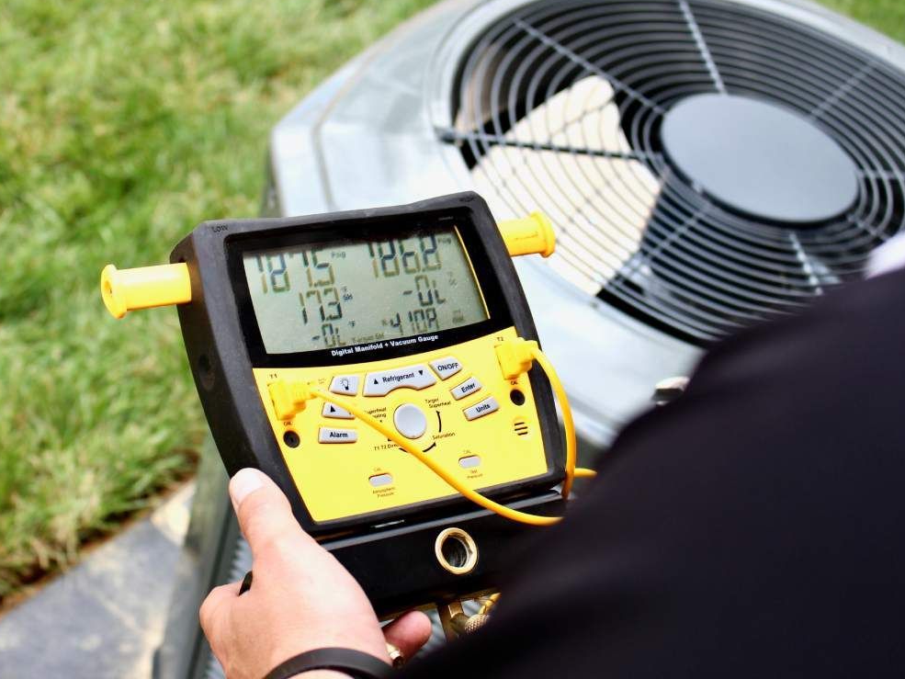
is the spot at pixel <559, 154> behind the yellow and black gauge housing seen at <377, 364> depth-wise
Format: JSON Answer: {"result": true}
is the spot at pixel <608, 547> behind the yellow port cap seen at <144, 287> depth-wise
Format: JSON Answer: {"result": false}
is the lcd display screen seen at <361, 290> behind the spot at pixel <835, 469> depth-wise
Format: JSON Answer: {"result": true}
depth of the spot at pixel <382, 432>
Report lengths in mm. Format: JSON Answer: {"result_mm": 707}
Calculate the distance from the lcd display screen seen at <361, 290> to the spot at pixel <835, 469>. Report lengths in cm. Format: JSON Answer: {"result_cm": 30.5}
